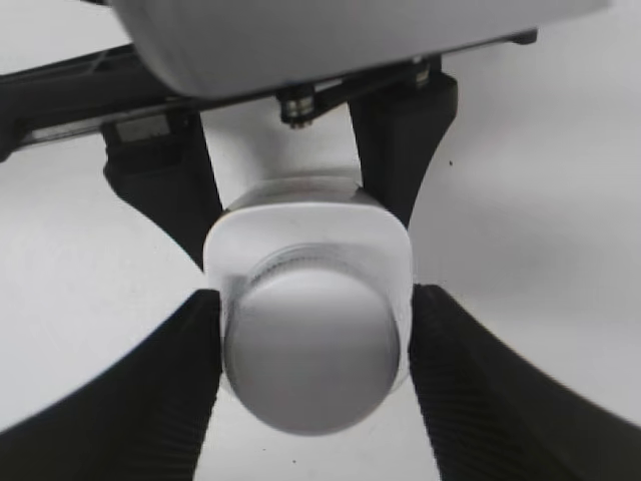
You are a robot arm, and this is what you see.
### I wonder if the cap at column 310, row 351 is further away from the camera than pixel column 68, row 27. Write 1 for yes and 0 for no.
0

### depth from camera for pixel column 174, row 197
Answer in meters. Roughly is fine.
It's about 0.13 m away.

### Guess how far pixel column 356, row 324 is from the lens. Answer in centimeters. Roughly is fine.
Roughly 11 cm.

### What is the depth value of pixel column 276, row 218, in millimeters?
The camera is 127 mm from pixel column 276, row 218.

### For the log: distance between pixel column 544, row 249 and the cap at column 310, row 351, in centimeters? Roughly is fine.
roughly 16 cm

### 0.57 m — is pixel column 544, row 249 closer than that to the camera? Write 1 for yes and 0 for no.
1

